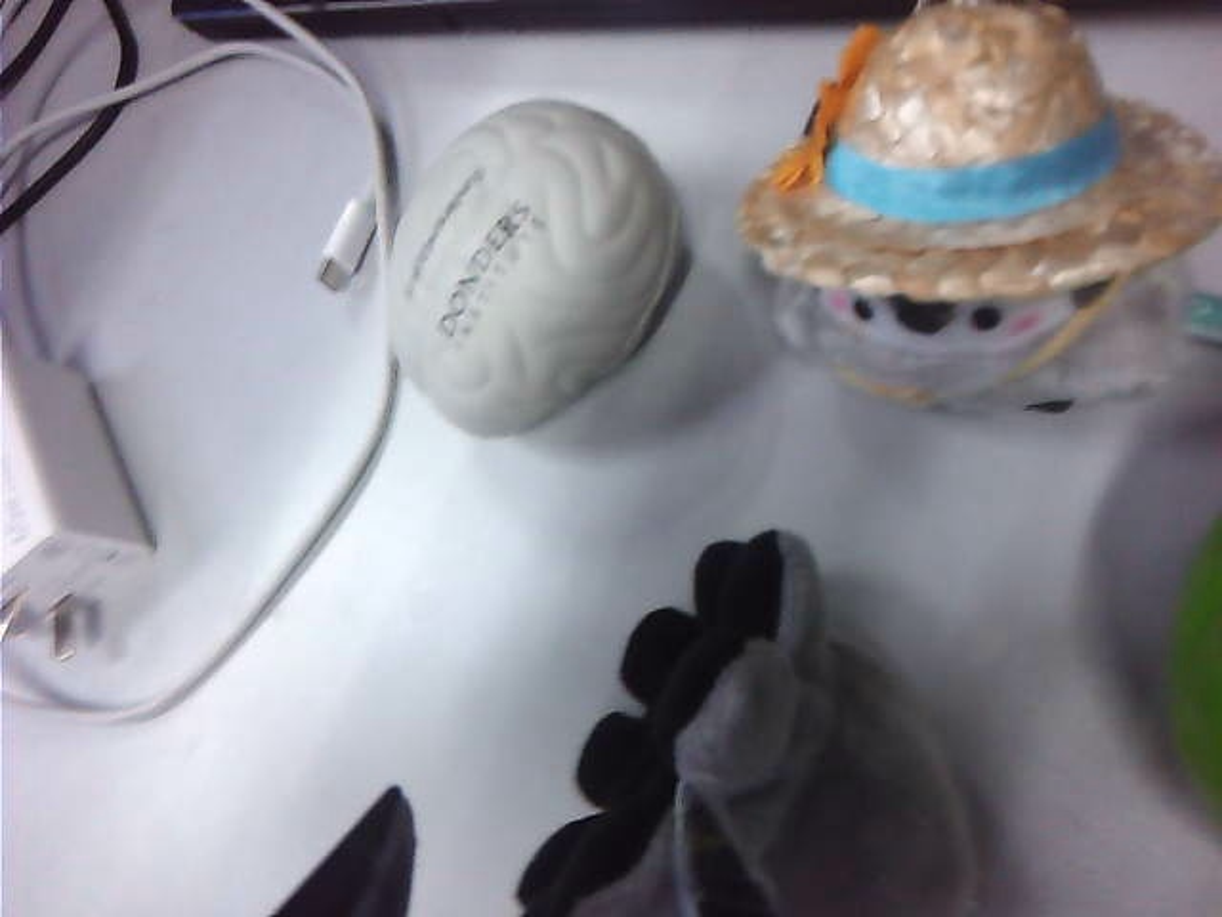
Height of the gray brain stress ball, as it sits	49 mm
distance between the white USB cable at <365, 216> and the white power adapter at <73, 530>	110 mm
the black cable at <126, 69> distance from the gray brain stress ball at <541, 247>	223 mm
